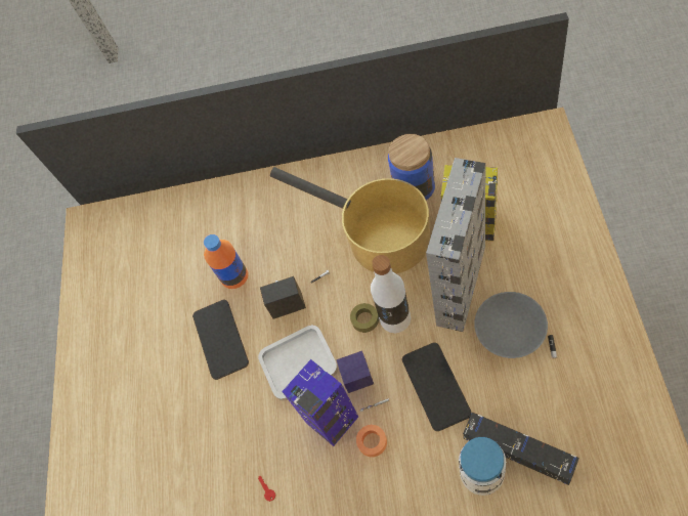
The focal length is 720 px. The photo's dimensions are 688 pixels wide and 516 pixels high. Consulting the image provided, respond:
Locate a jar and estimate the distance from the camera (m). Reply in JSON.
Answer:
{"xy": [482, 466], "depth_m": 1.135}

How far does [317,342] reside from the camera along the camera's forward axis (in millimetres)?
1400

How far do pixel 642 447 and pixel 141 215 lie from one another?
1.119 meters

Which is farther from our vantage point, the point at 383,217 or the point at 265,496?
the point at 383,217

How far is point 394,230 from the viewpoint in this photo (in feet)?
4.887

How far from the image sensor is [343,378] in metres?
1.306

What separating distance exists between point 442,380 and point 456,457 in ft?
0.456

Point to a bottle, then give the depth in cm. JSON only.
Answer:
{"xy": [389, 296], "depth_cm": 125.6}

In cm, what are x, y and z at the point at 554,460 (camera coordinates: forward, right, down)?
(118.6, 34.9, 33.6)

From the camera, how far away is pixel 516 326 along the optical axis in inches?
52.99

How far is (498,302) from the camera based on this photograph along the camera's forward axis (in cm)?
136.0

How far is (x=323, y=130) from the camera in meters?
1.641

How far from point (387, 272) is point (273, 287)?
0.933 feet

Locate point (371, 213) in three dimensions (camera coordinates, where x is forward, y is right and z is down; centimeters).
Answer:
(151.9, 5.7, -9.4)

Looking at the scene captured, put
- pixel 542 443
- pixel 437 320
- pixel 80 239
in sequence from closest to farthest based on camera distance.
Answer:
pixel 542 443
pixel 437 320
pixel 80 239

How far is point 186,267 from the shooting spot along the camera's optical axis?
1.536 meters

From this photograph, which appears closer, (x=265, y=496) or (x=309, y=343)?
(x=265, y=496)

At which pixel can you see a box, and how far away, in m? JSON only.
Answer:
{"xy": [321, 402], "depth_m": 1.148}

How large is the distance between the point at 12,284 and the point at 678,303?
2298 mm

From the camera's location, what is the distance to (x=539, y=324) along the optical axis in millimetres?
1327
